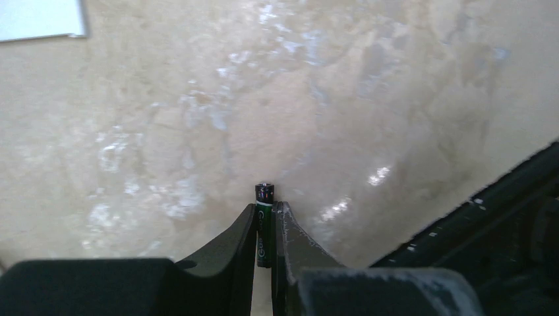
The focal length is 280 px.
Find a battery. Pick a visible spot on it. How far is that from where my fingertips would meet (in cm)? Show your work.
Where the fingertips would meet: pixel (268, 207), depth ~ 14.8 cm
Battery: pixel (264, 187), depth ~ 14.6 cm
Ahead = object depth - fingertip depth = 14.6 - 14.8 = -0.2 cm
Right of the fingertips ~ -0.2 cm
Down from the fingertips ~ -1.0 cm
Straight-line distance = sqrt(ahead**2 + right**2 + down**2) = sqrt((-0.2)**2 + (-0.2)**2 + (-1.0)**2) = 1.0 cm
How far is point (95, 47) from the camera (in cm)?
14.3
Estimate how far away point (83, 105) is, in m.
0.144
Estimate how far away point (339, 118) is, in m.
0.154
